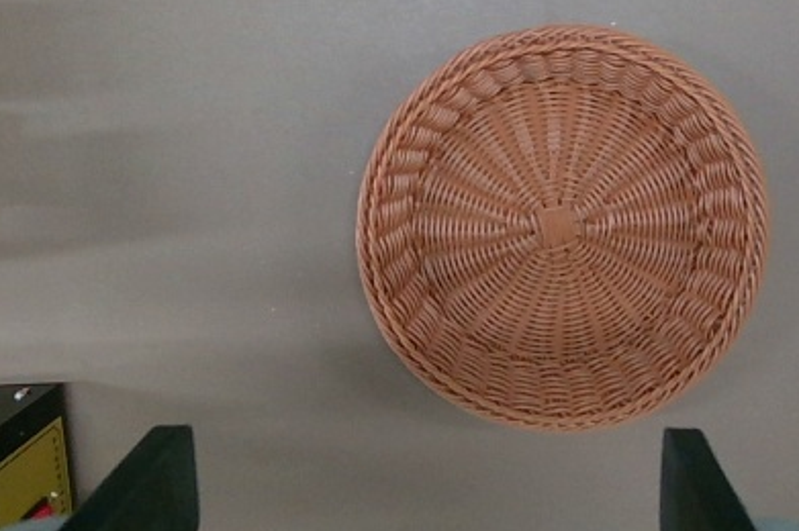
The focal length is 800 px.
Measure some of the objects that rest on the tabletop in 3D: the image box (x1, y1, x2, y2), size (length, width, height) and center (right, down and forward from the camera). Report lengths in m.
- round wicker basket: [358, 27, 768, 431], [0.283, 0.280, 0.056], [0.118, -0.027, 0.577] m

